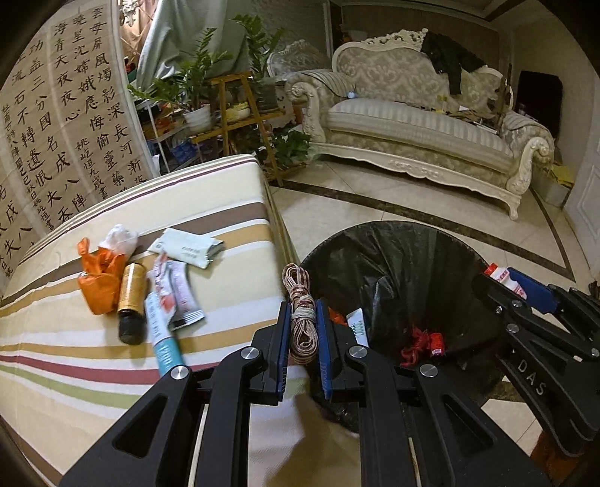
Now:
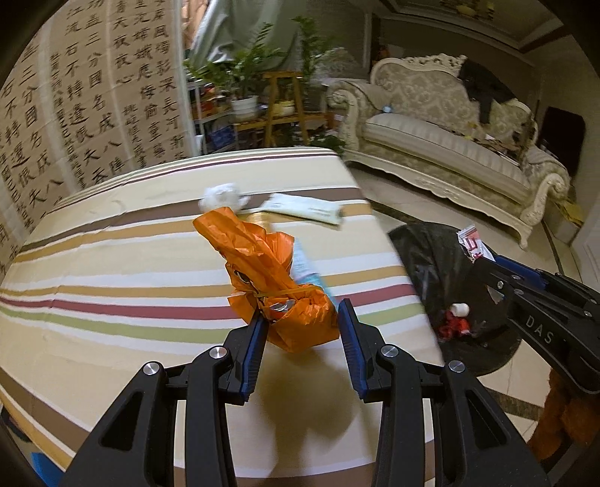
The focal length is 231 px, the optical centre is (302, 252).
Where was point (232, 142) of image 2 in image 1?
[195, 155]
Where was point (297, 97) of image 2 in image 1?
[250, 98]
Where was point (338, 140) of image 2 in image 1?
[302, 134]
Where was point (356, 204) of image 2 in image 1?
[248, 227]
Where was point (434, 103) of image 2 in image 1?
[400, 81]
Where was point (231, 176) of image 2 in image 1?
[140, 211]
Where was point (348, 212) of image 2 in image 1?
[230, 244]
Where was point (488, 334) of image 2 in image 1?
[468, 350]
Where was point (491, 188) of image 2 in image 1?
[471, 161]
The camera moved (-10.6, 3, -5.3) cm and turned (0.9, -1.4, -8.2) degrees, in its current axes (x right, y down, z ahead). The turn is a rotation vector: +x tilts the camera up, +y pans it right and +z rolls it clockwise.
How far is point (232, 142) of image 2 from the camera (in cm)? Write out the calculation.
Same point in image 1: (195, 155)
Lens distortion: too large to triangulate
Depth by eye: about 138.3 cm
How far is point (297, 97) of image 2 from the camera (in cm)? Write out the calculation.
Same point in image 1: (250, 98)
Lens distortion: too large to triangulate
Depth by eye: about 106.3 cm
